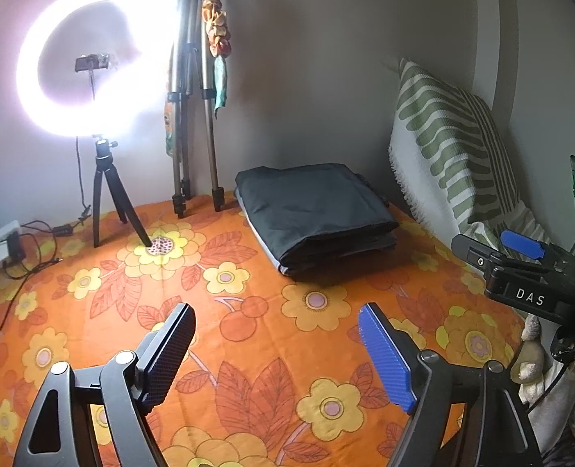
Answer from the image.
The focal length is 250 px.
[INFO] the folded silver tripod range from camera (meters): 0.43
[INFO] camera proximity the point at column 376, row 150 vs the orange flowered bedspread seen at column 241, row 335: orange flowered bedspread seen at column 241, row 335
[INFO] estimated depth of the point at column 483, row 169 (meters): 0.60
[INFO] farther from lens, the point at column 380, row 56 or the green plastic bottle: not in this picture
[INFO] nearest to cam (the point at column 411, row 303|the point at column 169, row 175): point at column 411, row 303
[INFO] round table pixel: round table not found
